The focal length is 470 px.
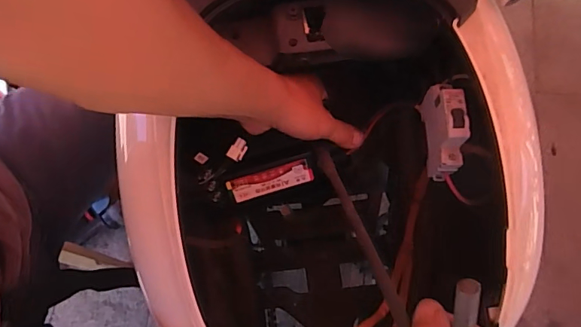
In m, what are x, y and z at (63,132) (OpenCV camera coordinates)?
(-0.263, -0.035, 0.540)

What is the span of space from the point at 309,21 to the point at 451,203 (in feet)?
0.91

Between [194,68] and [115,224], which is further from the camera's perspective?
[115,224]

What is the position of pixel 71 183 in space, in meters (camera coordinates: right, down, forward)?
(-0.259, 0.024, 0.551)

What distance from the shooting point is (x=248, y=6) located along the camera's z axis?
0.40 meters

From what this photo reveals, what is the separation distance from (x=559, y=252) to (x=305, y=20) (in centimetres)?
83.3

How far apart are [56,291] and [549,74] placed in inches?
44.10

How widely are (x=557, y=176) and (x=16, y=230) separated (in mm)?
1026

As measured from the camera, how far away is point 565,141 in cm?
104.7

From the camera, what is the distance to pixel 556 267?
3.104ft

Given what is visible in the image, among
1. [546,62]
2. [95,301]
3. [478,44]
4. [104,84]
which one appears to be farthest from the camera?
[546,62]

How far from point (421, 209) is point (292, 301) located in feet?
0.83

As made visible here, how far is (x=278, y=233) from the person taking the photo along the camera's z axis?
30.30 inches

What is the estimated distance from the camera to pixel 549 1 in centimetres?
114.8

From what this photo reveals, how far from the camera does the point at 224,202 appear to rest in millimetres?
744

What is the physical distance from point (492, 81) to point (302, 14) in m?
0.16

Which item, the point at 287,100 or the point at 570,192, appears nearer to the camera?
the point at 287,100

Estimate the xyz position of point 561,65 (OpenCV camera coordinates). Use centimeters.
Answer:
(64.3, -23.4, 110.9)

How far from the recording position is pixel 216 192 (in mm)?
463

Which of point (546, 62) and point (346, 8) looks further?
point (546, 62)

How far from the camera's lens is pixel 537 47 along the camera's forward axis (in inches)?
44.67

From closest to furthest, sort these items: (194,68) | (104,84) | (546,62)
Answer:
1. (104,84)
2. (194,68)
3. (546,62)

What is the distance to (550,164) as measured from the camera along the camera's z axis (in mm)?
1033
